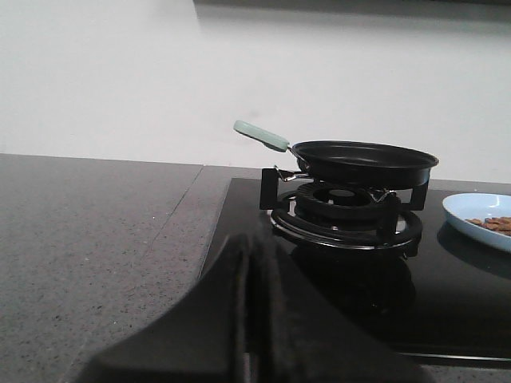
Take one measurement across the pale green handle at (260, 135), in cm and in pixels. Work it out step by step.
Physical size ≈ 6.5 cm
Opposite edges: (234, 123), (287, 147)
Size in pixels = √((287 − 234)² + (147 − 123)²) = 58 px
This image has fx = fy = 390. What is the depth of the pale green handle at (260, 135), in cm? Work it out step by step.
Depth = focal length × physical size / size in pixels = 390 × 6.5 / 58 = 43.7 cm
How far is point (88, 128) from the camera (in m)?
0.740
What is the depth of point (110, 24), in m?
0.689
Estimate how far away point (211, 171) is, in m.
0.714
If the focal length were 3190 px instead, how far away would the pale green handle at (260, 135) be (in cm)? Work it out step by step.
Depth = focal length × physical size / size in pixels = 3190 × 6.5 / 58 = 357.5 cm
